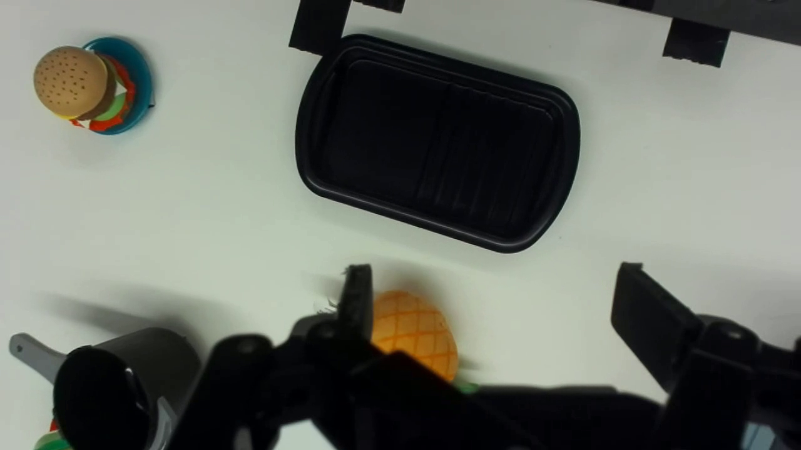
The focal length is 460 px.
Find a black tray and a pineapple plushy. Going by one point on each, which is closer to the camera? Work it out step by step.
Black tray: at (438, 138), depth ≈ 44.0 cm
Pineapple plushy: at (410, 325), depth ≈ 39.2 cm
Comparison: 39.2 < 44.0
Answer: pineapple plushy
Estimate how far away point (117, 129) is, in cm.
48.0
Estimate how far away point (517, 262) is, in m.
0.444
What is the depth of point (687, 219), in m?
0.421
